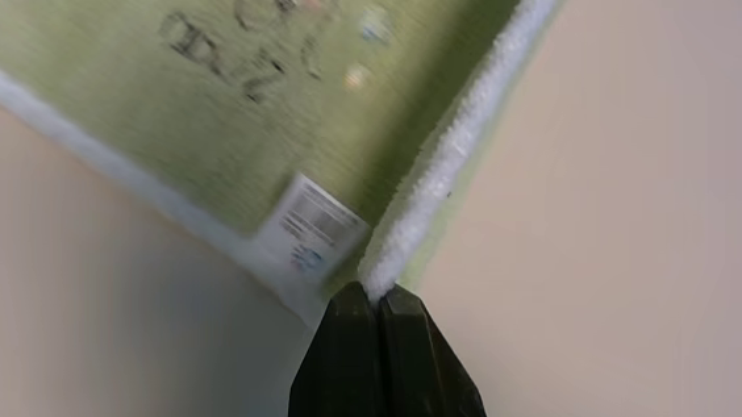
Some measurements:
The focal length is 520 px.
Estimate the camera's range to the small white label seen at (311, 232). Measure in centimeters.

16.0 cm from the camera.

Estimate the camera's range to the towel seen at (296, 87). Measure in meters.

Estimated at 0.158 m.

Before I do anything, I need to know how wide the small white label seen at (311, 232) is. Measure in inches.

The small white label seen at (311, 232): about 1.0 in.

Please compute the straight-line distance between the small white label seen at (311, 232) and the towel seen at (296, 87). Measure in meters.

~0.044 m

